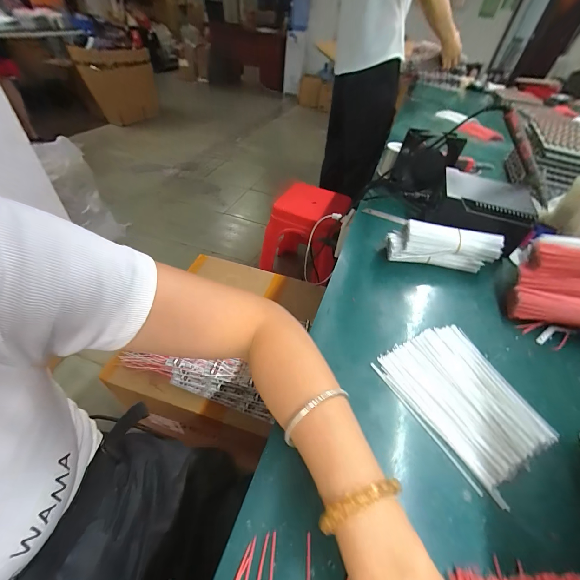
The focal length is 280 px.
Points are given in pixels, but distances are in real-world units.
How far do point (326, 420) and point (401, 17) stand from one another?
101.3cm

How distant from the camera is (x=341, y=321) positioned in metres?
0.367

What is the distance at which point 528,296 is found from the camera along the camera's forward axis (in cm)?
37.4

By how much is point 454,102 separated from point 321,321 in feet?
4.917

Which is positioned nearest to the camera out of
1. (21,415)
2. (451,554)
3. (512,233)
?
(21,415)

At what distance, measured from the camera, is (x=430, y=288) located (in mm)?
417

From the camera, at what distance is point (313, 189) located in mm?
1090

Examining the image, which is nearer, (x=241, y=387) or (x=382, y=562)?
(x=382, y=562)

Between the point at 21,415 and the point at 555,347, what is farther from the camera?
the point at 555,347

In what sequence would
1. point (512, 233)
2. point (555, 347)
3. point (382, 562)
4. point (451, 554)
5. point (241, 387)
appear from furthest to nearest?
1. point (241, 387)
2. point (512, 233)
3. point (555, 347)
4. point (451, 554)
5. point (382, 562)

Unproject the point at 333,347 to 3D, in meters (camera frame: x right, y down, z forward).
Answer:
(0.053, 0.070, 0.339)

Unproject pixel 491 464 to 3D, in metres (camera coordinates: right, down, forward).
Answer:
(0.185, 0.159, 0.256)

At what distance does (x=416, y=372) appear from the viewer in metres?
0.315

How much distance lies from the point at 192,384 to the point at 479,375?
0.479 metres

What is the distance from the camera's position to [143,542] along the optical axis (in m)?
0.290

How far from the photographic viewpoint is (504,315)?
1.284 ft

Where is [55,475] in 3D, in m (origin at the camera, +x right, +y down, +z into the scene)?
(-0.174, 0.138, 0.207)

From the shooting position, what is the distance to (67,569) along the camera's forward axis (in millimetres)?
251

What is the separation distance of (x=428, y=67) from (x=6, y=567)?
1613mm

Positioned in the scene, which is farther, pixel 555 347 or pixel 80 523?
pixel 555 347

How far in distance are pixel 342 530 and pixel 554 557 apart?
193 mm

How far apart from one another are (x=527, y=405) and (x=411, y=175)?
48.5 cm

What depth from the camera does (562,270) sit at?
0.369 metres
